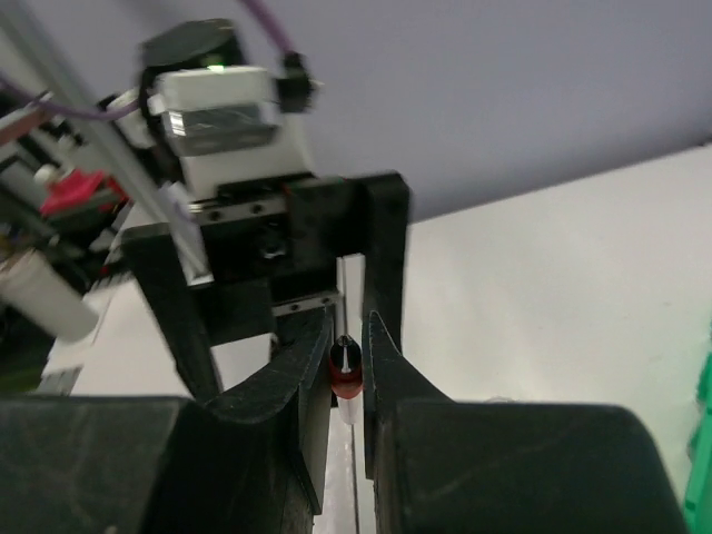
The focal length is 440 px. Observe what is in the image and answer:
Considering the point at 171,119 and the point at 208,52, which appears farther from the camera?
the point at 208,52

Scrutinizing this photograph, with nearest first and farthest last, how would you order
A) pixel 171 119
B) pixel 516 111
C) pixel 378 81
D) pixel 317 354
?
pixel 317 354 → pixel 171 119 → pixel 378 81 → pixel 516 111

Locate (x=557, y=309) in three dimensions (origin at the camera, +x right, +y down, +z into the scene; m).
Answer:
(0.267, 0.064, 0.603)

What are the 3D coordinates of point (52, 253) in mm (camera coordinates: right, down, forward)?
(-1692, -58, 2333)

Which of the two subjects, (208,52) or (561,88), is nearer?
(208,52)

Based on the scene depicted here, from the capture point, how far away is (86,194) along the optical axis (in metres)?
1.29

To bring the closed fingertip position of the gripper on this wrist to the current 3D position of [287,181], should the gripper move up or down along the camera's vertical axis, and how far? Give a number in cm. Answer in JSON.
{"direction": "up", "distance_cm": 5.9}

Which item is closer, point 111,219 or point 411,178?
point 411,178

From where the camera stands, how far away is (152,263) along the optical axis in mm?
188

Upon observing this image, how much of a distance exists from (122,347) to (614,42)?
983 mm

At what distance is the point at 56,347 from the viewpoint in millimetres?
858

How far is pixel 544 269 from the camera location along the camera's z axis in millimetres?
658

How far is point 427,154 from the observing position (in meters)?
0.78

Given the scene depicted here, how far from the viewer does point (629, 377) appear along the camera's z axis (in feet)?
1.67

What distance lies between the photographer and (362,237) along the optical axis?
0.754 feet

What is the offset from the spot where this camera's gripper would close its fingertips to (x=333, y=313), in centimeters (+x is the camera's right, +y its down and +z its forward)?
(-1.5, 1.2, 12.9)

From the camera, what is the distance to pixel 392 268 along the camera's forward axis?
0.23m

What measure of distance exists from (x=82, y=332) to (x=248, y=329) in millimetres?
770

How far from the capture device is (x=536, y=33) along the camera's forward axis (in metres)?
0.66

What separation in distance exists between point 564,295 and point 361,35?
477mm

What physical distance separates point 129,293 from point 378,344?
37.51 inches

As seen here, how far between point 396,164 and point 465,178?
0.449ft

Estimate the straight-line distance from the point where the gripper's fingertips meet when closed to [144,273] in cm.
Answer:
10.0

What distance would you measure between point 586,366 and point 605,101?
47.2cm

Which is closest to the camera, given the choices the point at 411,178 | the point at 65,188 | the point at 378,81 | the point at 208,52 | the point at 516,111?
the point at 208,52

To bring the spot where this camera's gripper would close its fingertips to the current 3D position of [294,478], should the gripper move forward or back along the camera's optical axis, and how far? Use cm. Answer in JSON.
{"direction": "back", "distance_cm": 8.9}

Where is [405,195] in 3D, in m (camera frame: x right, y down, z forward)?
(0.019, -0.033, 0.212)
